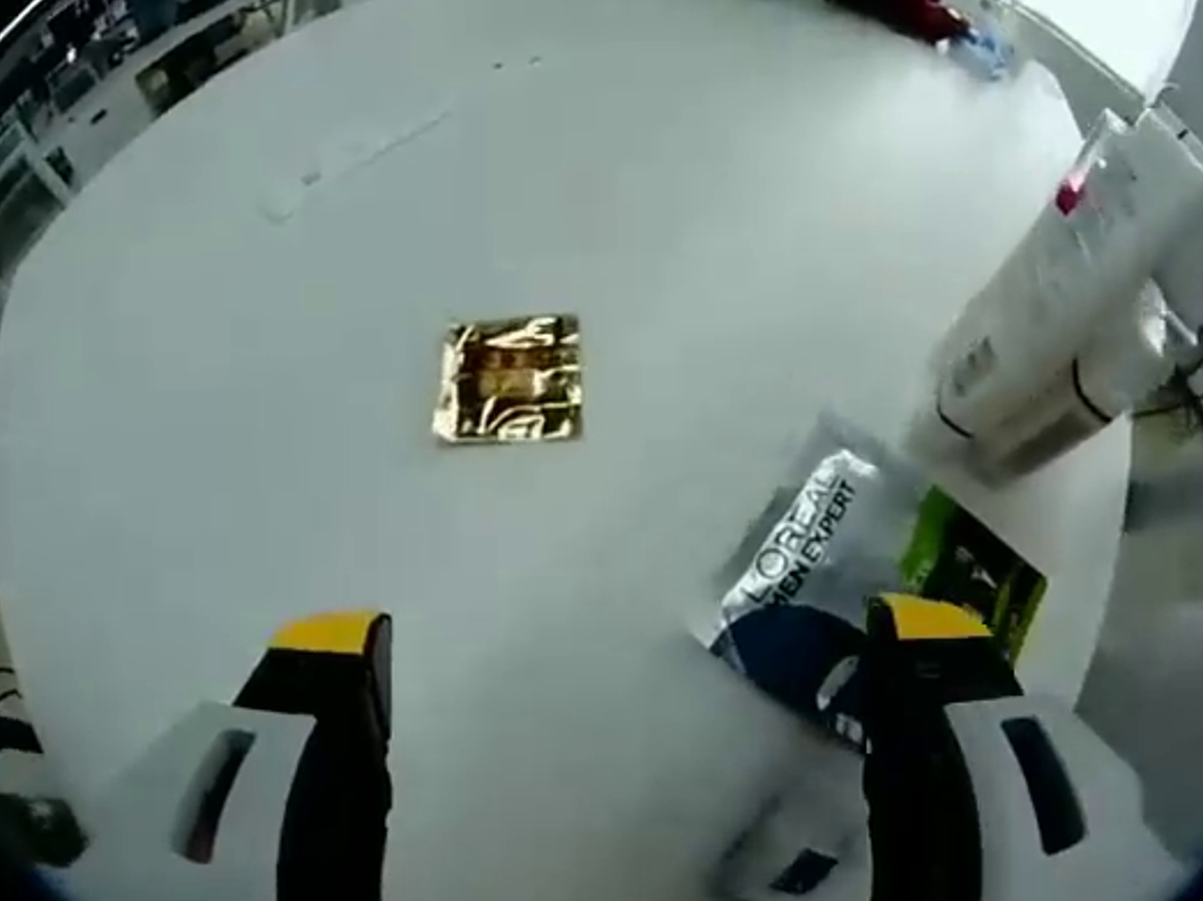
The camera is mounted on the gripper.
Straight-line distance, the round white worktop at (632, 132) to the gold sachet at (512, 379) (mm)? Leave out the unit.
213
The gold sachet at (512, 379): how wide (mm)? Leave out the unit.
65
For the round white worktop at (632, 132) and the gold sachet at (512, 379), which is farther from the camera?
round white worktop
